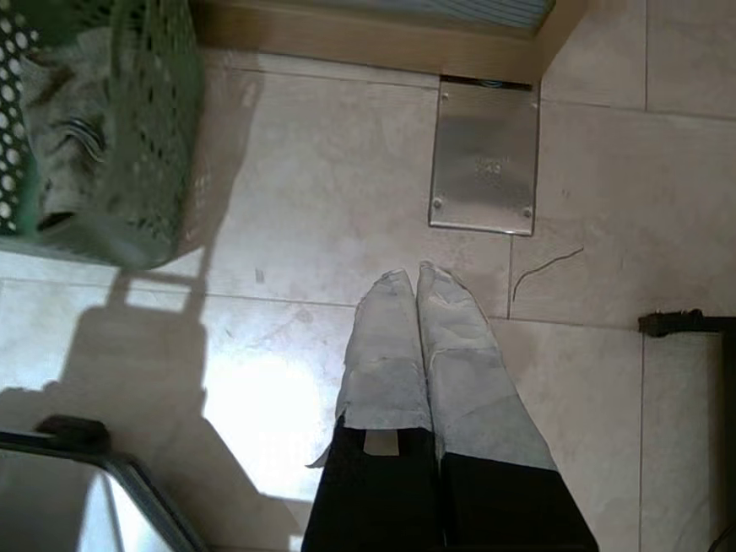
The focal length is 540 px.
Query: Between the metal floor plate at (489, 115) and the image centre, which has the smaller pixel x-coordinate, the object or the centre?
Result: The centre
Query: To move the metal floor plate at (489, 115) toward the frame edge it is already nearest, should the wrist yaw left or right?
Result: Left
